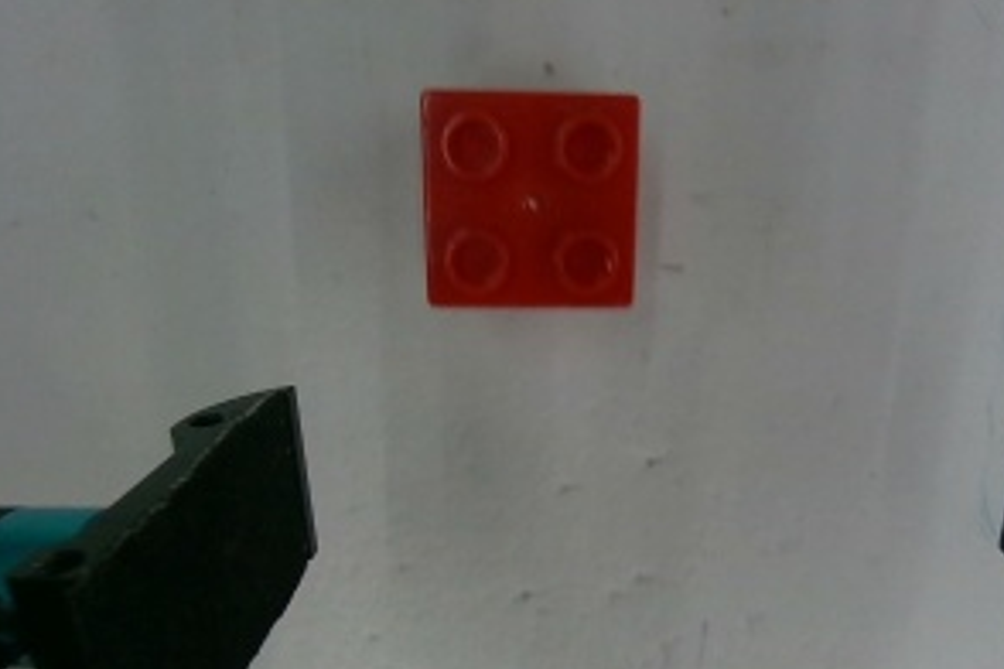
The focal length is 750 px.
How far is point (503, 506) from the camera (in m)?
0.158
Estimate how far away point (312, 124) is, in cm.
13.6
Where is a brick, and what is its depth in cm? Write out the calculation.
Location: (534, 196)
Opposite edges: (529, 93), (529, 305)
Apparent size = 305 - 93 = 212 px
Physical size: about 3.5 cm
Depth = focal length * physical size / apparent size = 750 * 3.5 / 212 = 12.4 cm
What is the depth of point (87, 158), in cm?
13.4
